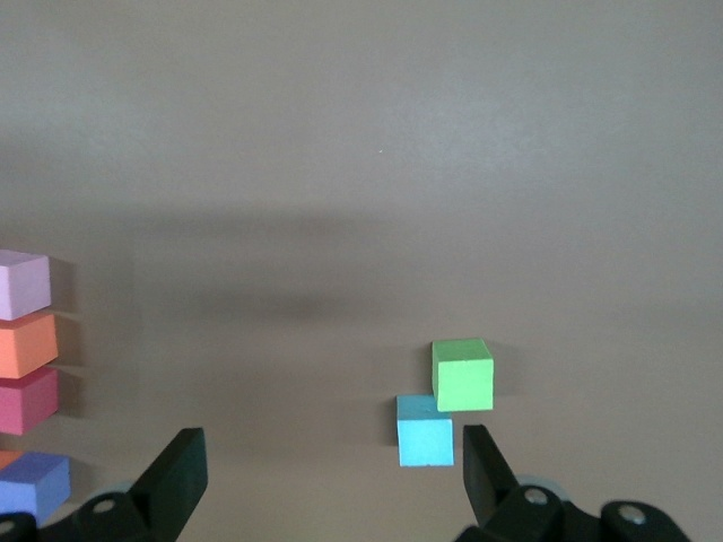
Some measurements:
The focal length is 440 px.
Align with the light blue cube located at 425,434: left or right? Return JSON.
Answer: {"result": "right"}
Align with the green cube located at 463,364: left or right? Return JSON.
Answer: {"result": "right"}
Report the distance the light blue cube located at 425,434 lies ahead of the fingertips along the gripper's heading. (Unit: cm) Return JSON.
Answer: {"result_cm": 31}
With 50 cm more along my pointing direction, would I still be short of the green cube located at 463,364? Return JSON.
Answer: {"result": false}
